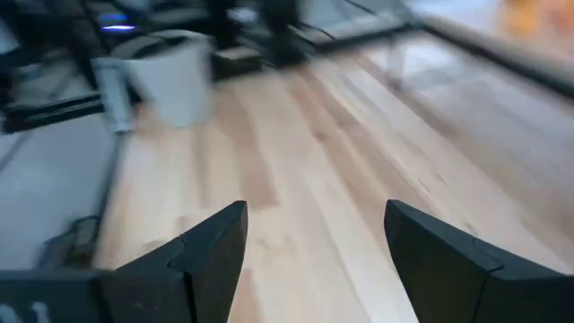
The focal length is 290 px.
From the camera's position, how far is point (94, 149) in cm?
56.5

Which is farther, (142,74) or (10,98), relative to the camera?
(10,98)

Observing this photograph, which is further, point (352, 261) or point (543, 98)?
point (543, 98)

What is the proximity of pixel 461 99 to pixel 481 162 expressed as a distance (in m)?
0.169

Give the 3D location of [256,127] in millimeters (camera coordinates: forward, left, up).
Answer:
(524, 60, 62)

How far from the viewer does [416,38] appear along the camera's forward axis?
72.6 cm

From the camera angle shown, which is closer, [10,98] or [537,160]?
[537,160]

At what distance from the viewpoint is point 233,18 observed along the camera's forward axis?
3.264 ft

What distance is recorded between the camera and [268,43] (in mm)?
685

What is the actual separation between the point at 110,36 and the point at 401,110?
1.920 feet

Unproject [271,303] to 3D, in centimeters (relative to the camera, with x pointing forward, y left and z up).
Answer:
(28.6, 1.8, -14.1)

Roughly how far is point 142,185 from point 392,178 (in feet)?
1.226

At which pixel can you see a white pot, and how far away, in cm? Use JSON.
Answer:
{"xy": [175, 76], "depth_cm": 47.7}

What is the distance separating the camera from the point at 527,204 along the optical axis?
32.9 centimetres

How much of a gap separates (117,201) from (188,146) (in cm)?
14.3

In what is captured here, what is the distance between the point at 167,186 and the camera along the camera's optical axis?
43.8 centimetres

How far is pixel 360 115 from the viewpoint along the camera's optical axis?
507 millimetres

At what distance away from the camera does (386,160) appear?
1.364ft
